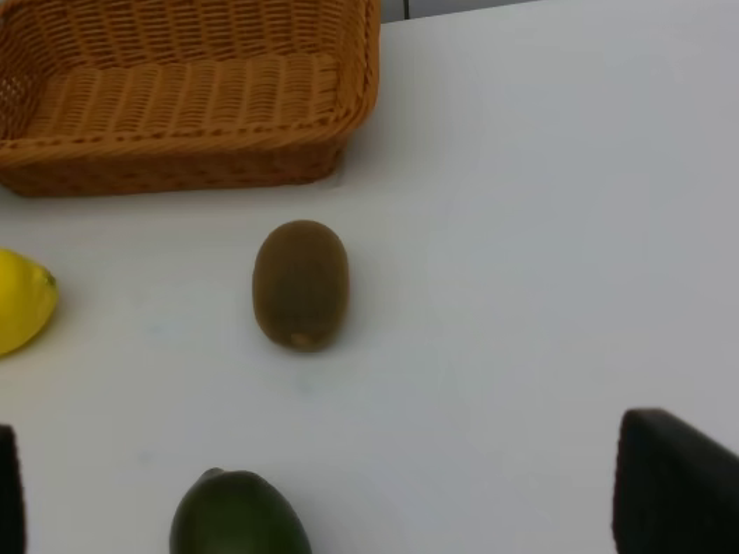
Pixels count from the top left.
which direction should the gripper slide sideways so it gets farther from the dark green fruit at column 237, row 528?
right
With this view, which vertical direction should the gripper go to line up with the dark green fruit at column 237, row 528?
down
